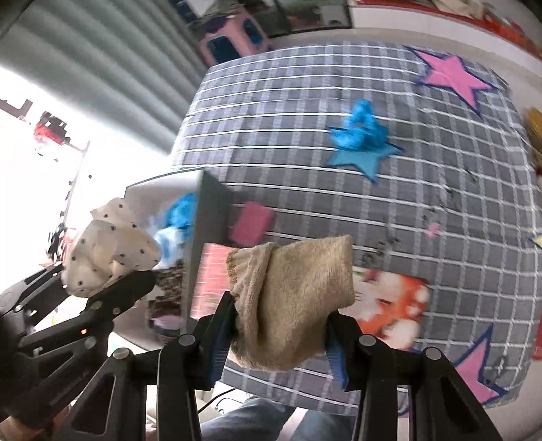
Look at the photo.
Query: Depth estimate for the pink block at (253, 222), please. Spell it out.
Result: Thirty-four centimetres
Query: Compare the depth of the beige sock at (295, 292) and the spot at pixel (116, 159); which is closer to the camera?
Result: The beige sock at (295, 292)
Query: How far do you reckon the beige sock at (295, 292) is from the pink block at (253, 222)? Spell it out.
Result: Twenty-seven centimetres
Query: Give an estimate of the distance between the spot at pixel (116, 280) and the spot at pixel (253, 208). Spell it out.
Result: Twenty-six centimetres
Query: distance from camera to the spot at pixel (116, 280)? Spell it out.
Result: Eleven centimetres
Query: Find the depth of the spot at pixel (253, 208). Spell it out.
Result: Thirty-five centimetres
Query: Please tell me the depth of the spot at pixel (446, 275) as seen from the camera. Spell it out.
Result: Twenty-four centimetres
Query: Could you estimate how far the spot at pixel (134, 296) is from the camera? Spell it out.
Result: Twelve centimetres
